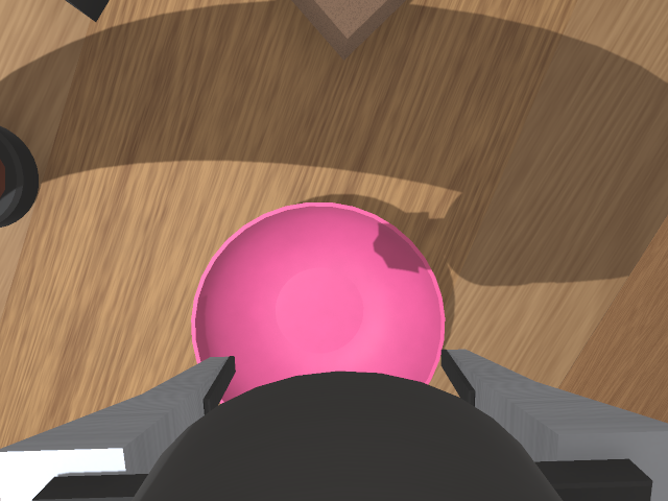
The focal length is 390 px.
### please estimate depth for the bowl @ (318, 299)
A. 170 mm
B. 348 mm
B

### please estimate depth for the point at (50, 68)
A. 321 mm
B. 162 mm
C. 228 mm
A

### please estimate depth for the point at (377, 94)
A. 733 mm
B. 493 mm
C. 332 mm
C

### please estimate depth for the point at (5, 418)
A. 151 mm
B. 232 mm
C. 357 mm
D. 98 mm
C

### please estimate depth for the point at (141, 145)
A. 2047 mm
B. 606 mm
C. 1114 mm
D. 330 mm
D

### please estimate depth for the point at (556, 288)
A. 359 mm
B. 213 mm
A

